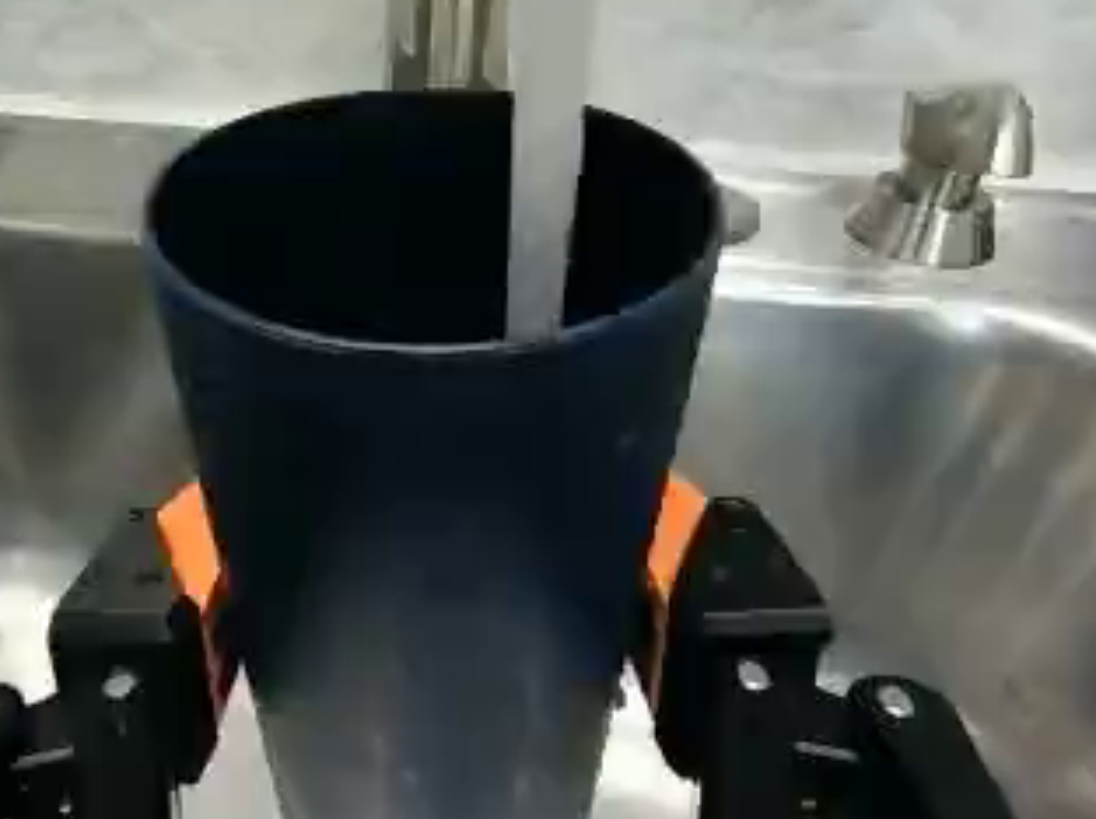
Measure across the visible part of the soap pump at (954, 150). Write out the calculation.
Actual span ≈ 7.1 cm
Edges: (907, 265), (983, 84)
Apparent span = √((983 - 907)² + (265 - 84)²) = 196 px
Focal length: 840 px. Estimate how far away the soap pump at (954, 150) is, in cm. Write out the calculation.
Distance from the camera = focal length × actual span / apparent span = 840 × 7.1 / 196 = 30.4 cm
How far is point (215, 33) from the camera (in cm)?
42.8
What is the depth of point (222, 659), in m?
0.151
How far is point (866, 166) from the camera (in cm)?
39.3
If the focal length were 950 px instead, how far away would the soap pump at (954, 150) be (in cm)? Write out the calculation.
Distance from the camera = focal length × actual span / apparent span = 950 × 7.1 / 196 = 34.4 cm
